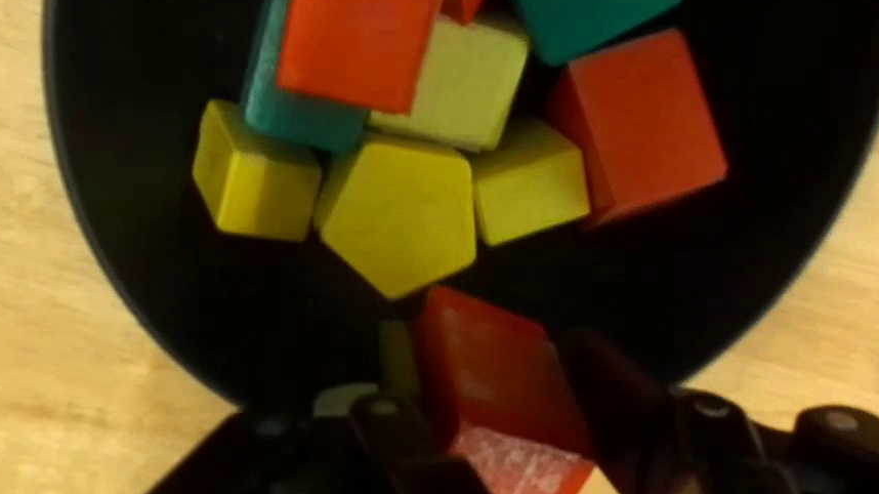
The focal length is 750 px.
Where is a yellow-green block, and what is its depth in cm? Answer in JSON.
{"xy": [466, 81], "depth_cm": 17.2}
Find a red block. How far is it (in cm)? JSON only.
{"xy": [506, 377], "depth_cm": 14.9}
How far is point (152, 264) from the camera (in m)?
0.168
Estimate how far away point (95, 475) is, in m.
0.254
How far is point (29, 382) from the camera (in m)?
0.235
